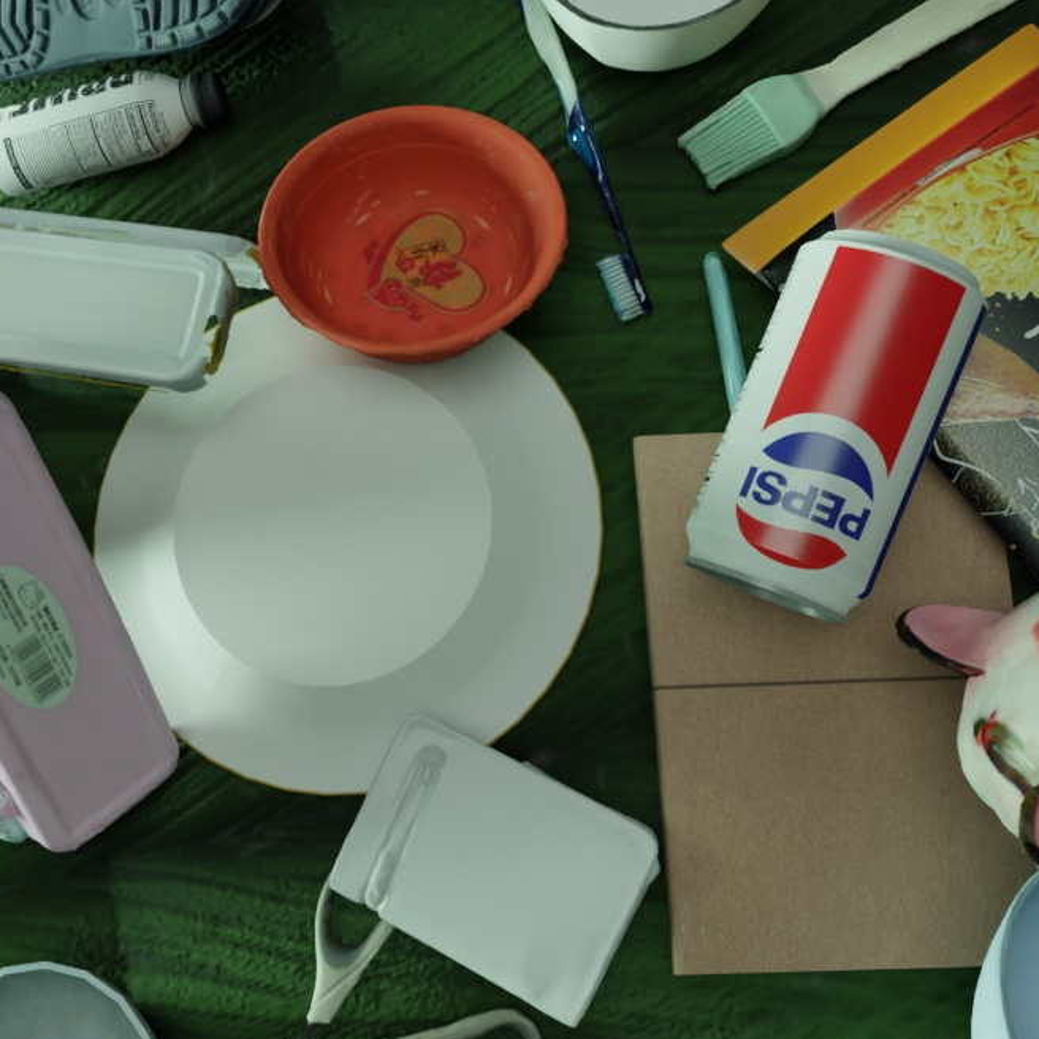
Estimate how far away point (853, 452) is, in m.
0.502
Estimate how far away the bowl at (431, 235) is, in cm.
62.7
